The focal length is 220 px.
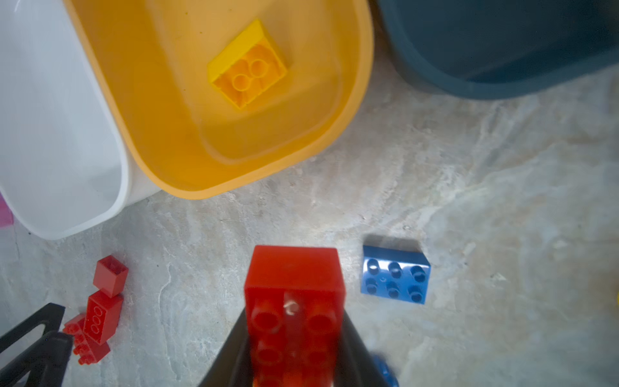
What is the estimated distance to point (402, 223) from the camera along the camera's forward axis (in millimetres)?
177

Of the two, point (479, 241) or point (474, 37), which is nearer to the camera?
point (474, 37)

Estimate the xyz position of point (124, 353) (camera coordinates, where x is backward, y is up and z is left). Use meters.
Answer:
(-0.319, -0.222, 0.250)

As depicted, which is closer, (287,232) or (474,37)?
(474,37)

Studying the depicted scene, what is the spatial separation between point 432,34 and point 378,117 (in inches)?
2.20

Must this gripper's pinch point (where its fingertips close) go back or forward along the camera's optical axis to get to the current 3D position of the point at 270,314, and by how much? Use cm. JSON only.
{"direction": "back", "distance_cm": 2.6}

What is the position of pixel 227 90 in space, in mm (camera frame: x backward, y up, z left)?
(-160, 71, 49)

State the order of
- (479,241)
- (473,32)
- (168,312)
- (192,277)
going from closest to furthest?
(473,32) < (479,241) < (192,277) < (168,312)

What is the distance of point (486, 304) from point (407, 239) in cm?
7.7

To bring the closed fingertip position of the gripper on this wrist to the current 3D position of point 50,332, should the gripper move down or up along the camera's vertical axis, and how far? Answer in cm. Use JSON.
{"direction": "down", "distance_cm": 3.4}

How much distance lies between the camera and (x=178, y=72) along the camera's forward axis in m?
0.193

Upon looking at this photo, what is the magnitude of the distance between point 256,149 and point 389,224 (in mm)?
129

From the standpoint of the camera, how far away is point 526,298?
0.538 ft

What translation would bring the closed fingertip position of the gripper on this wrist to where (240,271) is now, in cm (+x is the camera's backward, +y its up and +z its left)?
(-13.5, -2.6, 5.6)

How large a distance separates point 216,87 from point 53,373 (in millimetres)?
204

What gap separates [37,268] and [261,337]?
0.469 m

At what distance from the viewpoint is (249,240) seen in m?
0.218

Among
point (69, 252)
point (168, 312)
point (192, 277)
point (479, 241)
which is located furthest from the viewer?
point (69, 252)

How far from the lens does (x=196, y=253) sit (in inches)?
9.45

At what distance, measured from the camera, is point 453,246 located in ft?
0.558

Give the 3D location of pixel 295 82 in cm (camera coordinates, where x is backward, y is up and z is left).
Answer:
(-17.1, 8.2, -0.1)

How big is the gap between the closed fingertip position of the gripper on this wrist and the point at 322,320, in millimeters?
31

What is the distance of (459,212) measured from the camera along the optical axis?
0.537 ft

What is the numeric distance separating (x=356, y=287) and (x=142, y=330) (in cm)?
29.7

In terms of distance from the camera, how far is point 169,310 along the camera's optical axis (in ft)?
0.893

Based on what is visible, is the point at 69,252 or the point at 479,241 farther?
the point at 69,252

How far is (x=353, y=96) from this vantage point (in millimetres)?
105
